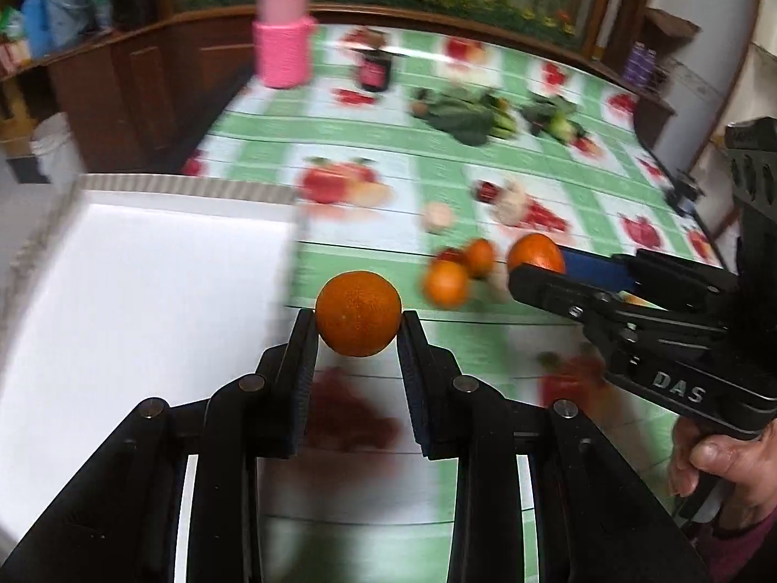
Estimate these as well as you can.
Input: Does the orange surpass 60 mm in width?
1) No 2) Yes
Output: 1
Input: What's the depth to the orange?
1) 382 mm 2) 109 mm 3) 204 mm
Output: 2
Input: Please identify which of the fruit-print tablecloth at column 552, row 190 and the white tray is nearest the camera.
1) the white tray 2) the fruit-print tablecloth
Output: 1
